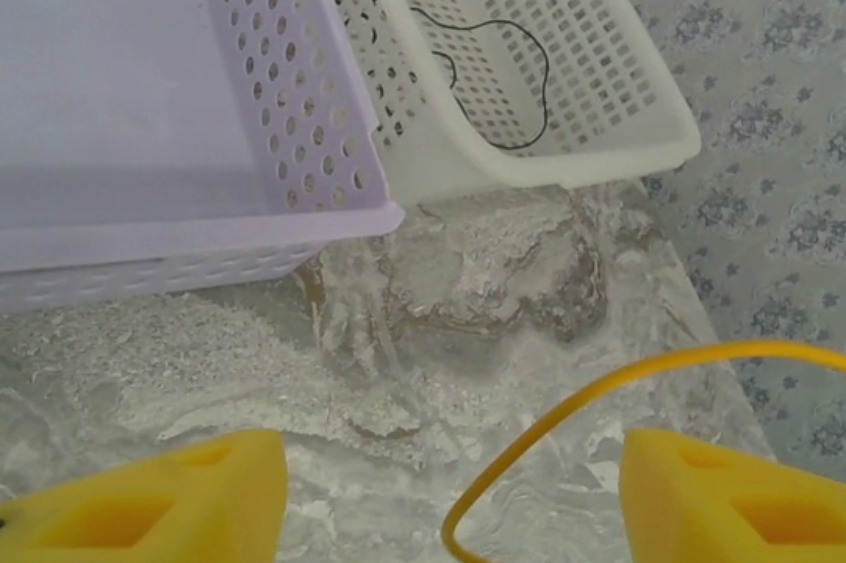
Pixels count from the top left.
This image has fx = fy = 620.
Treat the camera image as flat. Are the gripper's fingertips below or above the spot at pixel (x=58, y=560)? Above.
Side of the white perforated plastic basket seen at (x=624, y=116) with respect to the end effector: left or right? Right.
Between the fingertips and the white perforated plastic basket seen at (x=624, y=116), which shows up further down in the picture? The fingertips.
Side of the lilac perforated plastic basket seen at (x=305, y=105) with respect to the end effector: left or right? Left.
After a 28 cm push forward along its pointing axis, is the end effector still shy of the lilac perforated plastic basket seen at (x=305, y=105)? No.
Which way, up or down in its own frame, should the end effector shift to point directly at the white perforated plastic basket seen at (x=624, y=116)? Down.
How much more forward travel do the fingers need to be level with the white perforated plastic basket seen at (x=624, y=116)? 14.6 in.
